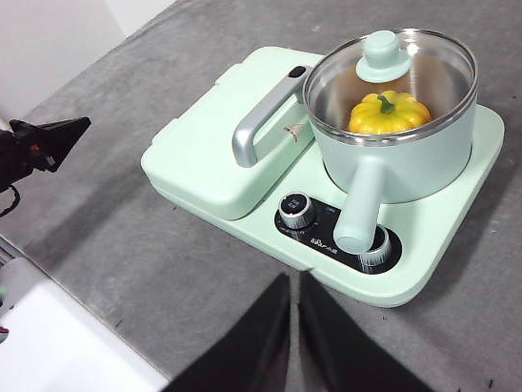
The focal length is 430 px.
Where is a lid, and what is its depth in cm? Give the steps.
Position in the image: (391, 74)
Endpoints: (305, 102), (476, 71)
Apparent size = sqrt((476 - 305)^2 + (102 - 71)^2) = 174 px
Real size ≈ 15.2 cm
Distance from the camera = focal length * real size / apparent size = 430 * 15.2 / 174 = 37.6 cm
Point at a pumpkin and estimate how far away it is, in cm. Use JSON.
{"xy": [390, 113], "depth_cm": 41.9}
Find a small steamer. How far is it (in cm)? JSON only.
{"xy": [399, 152], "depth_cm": 36.1}
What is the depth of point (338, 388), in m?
0.069
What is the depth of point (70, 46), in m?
1.469
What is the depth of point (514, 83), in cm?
55.7
